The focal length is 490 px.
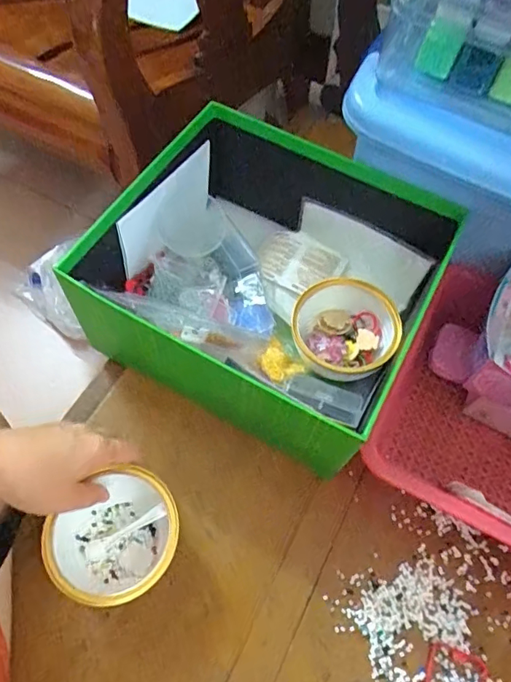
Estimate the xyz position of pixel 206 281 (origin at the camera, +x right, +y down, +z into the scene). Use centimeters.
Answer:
(-4.9, -5.9, 49.1)

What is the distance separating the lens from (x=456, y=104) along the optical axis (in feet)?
1.38

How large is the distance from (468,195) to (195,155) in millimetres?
269

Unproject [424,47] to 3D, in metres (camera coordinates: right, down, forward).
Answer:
(0.139, -0.241, 0.403)

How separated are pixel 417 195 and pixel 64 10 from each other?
71.5 centimetres

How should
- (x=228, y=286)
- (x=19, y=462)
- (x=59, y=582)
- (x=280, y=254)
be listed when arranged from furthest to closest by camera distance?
(x=280, y=254), (x=228, y=286), (x=59, y=582), (x=19, y=462)

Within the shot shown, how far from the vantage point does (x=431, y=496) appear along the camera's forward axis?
395 mm

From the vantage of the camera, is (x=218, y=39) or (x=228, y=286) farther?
(x=218, y=39)

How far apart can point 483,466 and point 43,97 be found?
0.81 meters

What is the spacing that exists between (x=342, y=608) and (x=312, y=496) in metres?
0.09

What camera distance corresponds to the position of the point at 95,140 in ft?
2.56

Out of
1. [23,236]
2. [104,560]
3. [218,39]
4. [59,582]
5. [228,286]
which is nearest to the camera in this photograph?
[59,582]

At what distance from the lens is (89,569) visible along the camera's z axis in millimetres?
402

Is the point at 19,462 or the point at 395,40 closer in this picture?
the point at 19,462

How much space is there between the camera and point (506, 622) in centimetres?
40.8

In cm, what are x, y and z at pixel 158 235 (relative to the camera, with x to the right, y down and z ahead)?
(-10.0, -10.9, 50.5)

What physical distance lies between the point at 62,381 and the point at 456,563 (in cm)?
82.2

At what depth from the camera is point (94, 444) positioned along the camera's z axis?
370mm

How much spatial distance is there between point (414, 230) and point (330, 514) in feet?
0.92

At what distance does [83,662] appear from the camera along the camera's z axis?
1.237 ft

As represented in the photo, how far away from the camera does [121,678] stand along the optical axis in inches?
14.88

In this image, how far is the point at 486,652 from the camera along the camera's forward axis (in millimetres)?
395
